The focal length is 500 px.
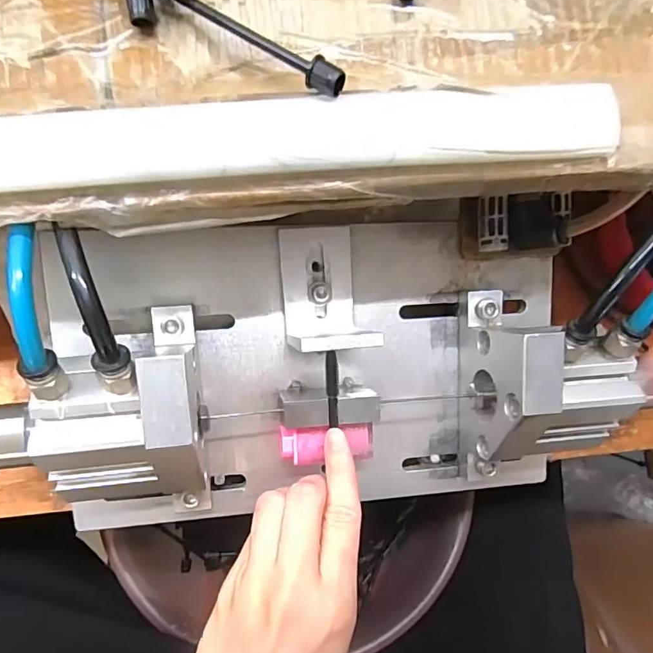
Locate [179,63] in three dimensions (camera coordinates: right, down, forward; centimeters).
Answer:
(-5.7, -9.9, 20.4)

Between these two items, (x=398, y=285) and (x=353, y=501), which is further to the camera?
(x=398, y=285)

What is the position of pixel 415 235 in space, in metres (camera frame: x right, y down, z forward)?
(0.049, -0.048, 0.283)

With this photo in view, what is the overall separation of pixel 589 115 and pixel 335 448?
0.174 metres

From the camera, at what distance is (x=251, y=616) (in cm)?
19.9

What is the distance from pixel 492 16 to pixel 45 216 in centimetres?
19.3

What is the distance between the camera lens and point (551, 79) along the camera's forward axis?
0.215m

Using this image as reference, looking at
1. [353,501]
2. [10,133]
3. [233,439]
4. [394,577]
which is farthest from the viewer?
[394,577]

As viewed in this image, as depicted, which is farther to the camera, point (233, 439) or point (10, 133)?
point (233, 439)

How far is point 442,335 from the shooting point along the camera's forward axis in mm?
290

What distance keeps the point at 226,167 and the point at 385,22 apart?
0.092m

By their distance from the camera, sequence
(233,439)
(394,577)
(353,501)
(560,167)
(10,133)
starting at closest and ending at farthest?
(10,133)
(560,167)
(353,501)
(233,439)
(394,577)

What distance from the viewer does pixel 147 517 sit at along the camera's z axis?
26.1 cm

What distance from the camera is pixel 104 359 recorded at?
7.67 inches

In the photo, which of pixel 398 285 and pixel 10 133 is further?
pixel 398 285

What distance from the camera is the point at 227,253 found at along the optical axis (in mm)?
268

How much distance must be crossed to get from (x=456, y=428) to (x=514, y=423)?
6.1 cm

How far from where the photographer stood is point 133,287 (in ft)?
0.855

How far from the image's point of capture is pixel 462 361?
0.956ft

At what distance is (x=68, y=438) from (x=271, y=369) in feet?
0.356

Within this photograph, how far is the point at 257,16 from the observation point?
0.699 feet

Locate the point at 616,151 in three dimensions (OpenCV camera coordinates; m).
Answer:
(0.113, -0.066, 0.207)

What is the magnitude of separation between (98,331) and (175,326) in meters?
0.057
